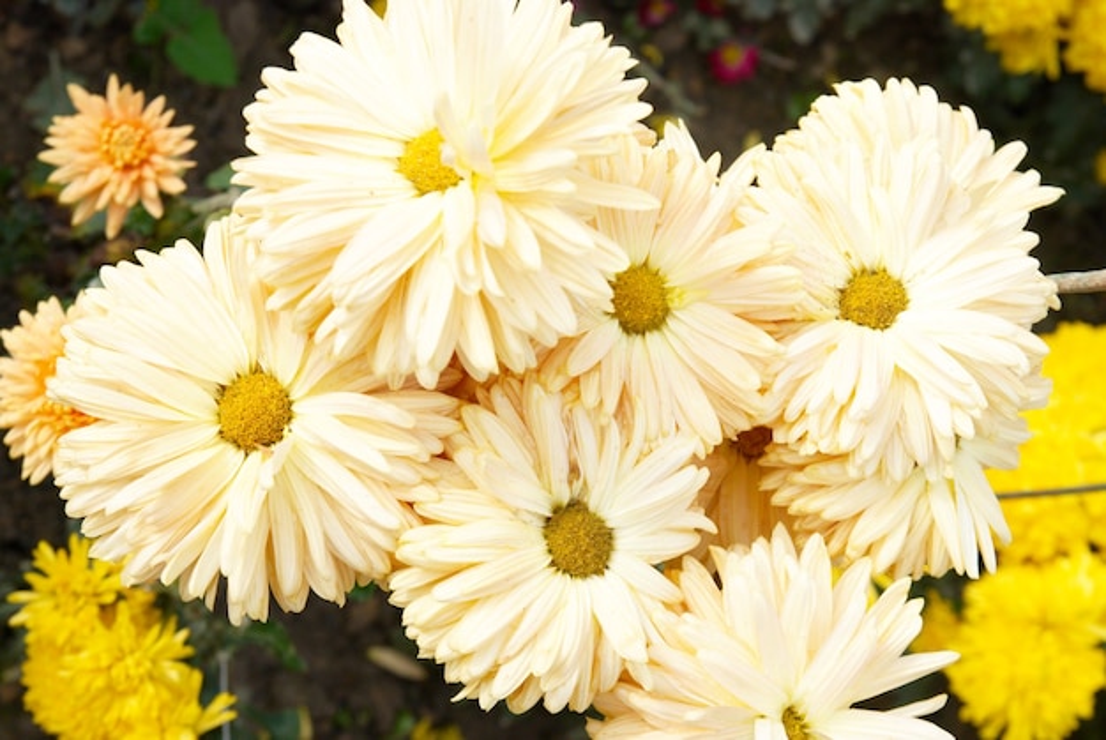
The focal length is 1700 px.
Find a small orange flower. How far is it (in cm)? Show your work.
Pixel: (117, 154)
Edge pixels: (41, 159), (195, 143)
Size in pixels = √((195 - 41)² + (159 - 143)²) = 155 px
Physical size ≈ 3.9 cm
Depth = focal length · physical size / size in pixels = 1700 · 3.9 / 155 = 42.8 cm
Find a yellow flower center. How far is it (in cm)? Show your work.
Pixel: (578, 541)
Edge pixels: (564, 507), (596, 574)
Size in pixels = √((596 - 564)² + (574 - 507)²) = 74 px
Physical size ≈ 1.4 cm
Depth = focal length · physical size / size in pixels = 1700 · 1.4 / 74 = 32.2 cm
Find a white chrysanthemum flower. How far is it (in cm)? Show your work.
Pixel: (234, 438)
Edge pixels: (75, 322), (389, 555)
Size in pixels = √((389 - 75)² + (555 - 322)²) = 391 px
Physical size ≈ 7.3 cm
Depth = focal length · physical size / size in pixels = 1700 · 7.3 / 391 = 31.7 cm
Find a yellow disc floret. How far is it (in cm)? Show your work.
Pixel: (253, 412)
Edge pixels: (239, 447), (269, 375)
Size in pixels = √((269 - 239)² + (447 - 375)²) = 78 px
Physical size ≈ 1.5 cm
Depth = focal length · physical size / size in pixels = 1700 · 1.5 / 78 = 32.7 cm
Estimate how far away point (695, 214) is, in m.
0.329
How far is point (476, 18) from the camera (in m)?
0.298
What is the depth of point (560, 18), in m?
0.305
